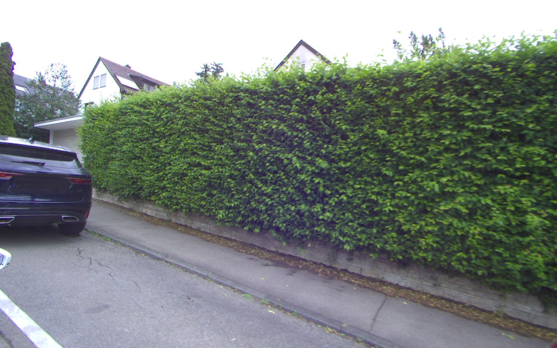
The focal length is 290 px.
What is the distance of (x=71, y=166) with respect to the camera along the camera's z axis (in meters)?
4.87

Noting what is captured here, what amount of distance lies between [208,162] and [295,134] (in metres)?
2.18

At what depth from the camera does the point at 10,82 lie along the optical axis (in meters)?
18.0

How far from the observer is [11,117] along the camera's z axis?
18253mm

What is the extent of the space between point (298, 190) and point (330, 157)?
32.0 inches

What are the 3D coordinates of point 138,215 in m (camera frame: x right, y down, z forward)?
(-3.89, 0.88, 7.91)

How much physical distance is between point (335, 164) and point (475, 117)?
1.96 metres

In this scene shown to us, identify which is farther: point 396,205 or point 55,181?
point 55,181

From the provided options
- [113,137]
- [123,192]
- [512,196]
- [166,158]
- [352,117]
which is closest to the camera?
[512,196]

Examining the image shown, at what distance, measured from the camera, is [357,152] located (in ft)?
14.7

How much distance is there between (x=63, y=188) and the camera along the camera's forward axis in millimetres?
4633

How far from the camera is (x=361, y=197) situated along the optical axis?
4.39 m

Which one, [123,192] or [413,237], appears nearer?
[413,237]

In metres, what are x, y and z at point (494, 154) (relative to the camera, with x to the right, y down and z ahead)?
(2.74, -0.34, 3.65)

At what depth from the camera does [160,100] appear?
6790 millimetres

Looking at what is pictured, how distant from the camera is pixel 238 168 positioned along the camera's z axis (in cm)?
557

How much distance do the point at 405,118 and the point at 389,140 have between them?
37cm

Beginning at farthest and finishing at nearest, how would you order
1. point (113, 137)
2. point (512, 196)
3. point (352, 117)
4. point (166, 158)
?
point (113, 137), point (166, 158), point (352, 117), point (512, 196)

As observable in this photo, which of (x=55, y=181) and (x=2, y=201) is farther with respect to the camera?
(x=55, y=181)

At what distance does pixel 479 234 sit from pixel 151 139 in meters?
6.88

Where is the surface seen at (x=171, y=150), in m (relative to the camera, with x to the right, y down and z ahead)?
(-2.53, -0.70, 6.67)

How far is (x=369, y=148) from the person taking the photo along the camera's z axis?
430cm

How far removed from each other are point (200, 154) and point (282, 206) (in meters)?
2.11
